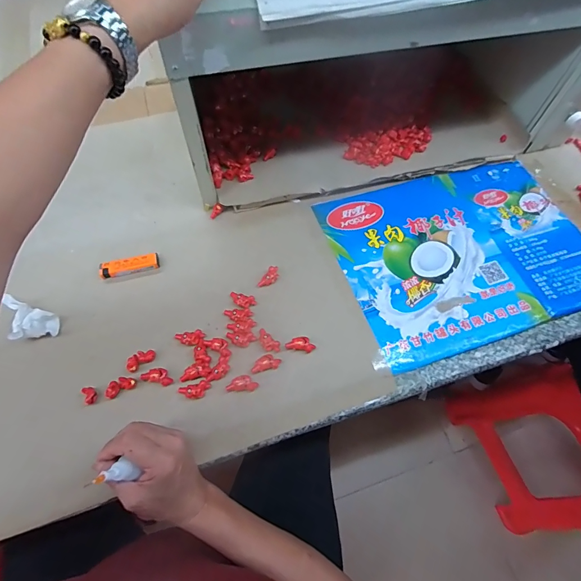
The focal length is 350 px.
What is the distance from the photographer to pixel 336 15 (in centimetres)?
36.8

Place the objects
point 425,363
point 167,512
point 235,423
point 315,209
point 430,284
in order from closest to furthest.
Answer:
point 167,512, point 235,423, point 425,363, point 430,284, point 315,209

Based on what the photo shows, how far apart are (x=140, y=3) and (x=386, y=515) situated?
4.180 feet

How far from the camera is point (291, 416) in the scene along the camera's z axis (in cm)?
44.0

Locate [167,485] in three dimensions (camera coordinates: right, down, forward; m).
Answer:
(-0.120, 0.190, 0.346)

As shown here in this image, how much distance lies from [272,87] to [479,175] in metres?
0.421

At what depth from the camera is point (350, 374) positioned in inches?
18.44

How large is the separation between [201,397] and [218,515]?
127 millimetres

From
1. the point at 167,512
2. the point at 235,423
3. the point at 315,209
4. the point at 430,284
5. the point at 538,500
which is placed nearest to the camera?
the point at 167,512

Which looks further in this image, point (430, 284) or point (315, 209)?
point (315, 209)

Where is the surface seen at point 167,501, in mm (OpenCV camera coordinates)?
(-120, 207, 348)

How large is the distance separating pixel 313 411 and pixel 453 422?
2.831 feet

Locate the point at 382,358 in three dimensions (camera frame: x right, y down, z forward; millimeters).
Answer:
(123, 90, 473)

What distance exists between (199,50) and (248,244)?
0.251m

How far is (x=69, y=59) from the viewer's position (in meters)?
0.236

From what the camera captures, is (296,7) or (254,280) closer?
(296,7)

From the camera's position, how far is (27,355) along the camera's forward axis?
44.9cm

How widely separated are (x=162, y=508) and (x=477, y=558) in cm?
108.2

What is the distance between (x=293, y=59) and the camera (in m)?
0.404

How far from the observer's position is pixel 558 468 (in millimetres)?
1058

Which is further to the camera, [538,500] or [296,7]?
[538,500]

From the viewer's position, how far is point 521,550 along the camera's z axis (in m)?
0.978

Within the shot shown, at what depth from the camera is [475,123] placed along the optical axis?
0.656m
